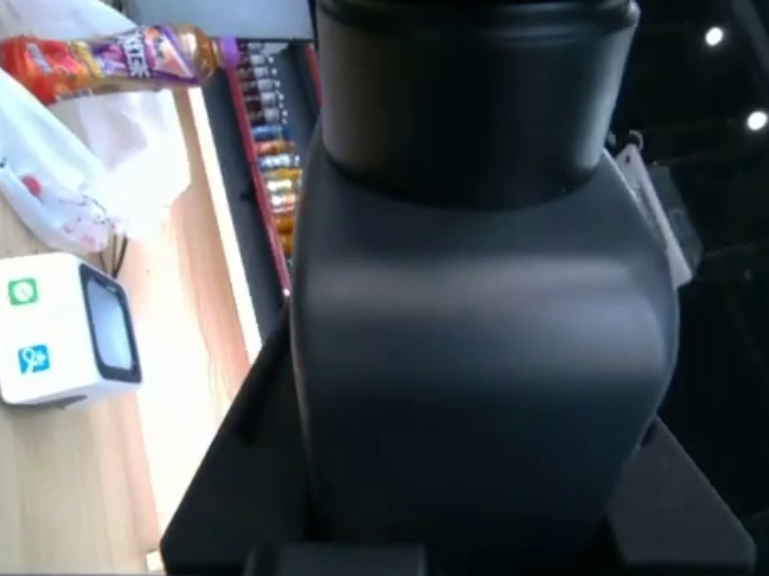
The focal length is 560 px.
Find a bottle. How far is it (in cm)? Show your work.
Location: (157, 58)
Opposite edges: (116, 35), (120, 91)
Span in pixels = √((120 − 116)² + (91 − 35)²) = 56 px
Physical span ≈ 5.5 cm
Depth = focal length × physical span / span in pixels = 560 × 5.5 / 56 = 55.0 cm
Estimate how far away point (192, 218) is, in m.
0.857
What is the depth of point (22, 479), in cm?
37.3
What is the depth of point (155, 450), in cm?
74.1
